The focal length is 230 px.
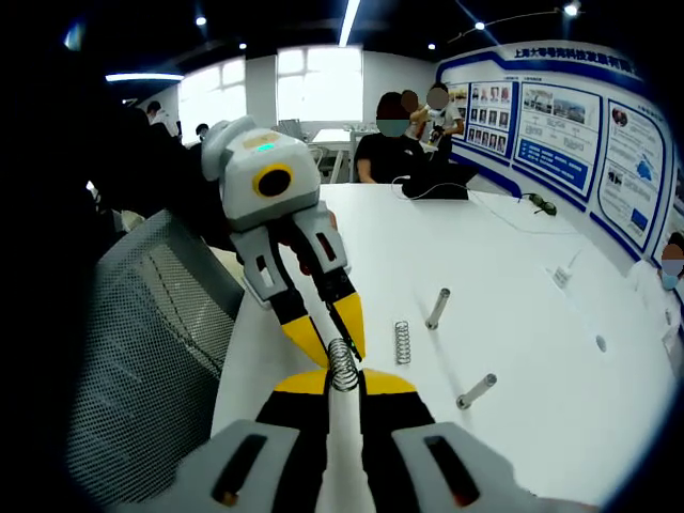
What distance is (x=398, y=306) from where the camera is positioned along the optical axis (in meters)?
0.285

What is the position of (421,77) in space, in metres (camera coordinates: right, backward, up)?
(1.565, -3.248, 3.856)

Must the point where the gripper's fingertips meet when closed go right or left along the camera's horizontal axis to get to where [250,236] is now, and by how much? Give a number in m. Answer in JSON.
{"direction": "left", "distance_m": 0.078}

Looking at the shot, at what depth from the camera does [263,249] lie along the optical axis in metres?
0.162

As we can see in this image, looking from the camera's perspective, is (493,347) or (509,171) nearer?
(493,347)

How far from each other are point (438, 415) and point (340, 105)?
4775mm

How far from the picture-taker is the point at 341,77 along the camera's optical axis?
10.689ft

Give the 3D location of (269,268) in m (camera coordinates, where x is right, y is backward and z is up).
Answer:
(-0.055, -0.158, -0.003)

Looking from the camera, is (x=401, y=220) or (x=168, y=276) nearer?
(x=168, y=276)

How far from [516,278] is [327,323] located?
0.346 m

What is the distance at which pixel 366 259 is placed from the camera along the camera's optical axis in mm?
368

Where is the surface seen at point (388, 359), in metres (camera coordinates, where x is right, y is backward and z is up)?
(0.046, -0.223, -0.102)

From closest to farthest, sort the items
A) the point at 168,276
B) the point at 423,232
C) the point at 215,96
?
the point at 168,276 → the point at 423,232 → the point at 215,96

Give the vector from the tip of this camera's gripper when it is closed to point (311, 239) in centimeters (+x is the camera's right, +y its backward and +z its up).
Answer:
(-3.0, -4.6, 8.0)

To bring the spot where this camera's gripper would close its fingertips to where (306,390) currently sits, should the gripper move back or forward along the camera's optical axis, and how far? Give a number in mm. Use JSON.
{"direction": "back", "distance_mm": 47}

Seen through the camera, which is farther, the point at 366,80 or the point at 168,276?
the point at 366,80

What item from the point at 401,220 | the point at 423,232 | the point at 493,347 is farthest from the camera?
the point at 401,220

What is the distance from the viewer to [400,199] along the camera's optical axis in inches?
23.39

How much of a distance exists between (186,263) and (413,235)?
1.289ft

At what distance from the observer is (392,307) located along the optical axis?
0.283 metres

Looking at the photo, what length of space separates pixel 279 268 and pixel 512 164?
3.059 metres

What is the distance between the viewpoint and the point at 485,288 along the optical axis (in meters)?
0.309

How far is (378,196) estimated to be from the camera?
60.4cm

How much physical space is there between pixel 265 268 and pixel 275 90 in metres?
4.801

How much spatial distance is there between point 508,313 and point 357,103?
4.686m

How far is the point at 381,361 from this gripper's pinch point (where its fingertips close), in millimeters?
108

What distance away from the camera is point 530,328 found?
0.237 metres
